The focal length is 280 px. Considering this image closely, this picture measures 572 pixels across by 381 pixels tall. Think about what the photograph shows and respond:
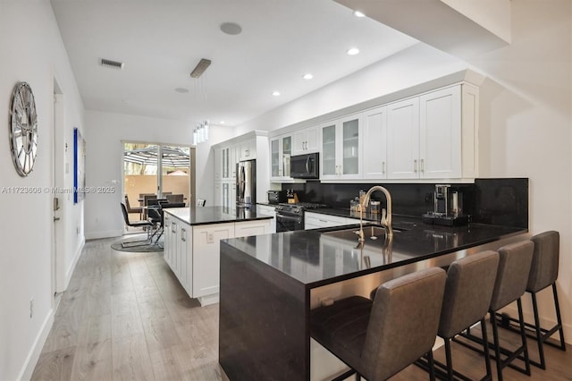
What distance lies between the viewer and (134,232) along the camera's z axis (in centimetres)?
698

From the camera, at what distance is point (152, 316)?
2.72 metres

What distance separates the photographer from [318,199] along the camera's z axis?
4836mm

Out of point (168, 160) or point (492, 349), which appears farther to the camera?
point (168, 160)

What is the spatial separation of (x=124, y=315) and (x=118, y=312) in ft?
0.35

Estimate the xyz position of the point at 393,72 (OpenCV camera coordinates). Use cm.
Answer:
(133, -146, 352)

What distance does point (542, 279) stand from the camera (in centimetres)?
207

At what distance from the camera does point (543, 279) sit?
2094 millimetres

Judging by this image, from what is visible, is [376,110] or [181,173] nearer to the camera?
[376,110]

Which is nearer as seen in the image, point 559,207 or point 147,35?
point 559,207

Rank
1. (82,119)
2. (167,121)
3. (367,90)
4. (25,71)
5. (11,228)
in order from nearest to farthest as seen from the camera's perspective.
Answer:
(11,228)
(25,71)
(367,90)
(82,119)
(167,121)

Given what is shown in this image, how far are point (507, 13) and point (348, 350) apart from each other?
3063mm

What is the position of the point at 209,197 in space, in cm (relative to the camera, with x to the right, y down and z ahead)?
(-212, 19, 789)

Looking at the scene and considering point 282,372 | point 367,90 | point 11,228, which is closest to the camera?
point 282,372

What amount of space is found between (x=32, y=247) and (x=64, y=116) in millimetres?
2123

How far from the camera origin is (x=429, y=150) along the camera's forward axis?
2.90 m

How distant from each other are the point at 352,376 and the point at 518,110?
2.57m

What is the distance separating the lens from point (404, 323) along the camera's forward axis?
1104 mm

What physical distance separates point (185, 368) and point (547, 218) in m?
3.05

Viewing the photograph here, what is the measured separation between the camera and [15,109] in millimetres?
1683

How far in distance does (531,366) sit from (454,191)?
146cm

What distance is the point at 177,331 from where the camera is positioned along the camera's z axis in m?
2.45

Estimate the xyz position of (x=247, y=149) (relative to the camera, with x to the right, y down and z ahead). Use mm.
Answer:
(-809, -846, 5914)
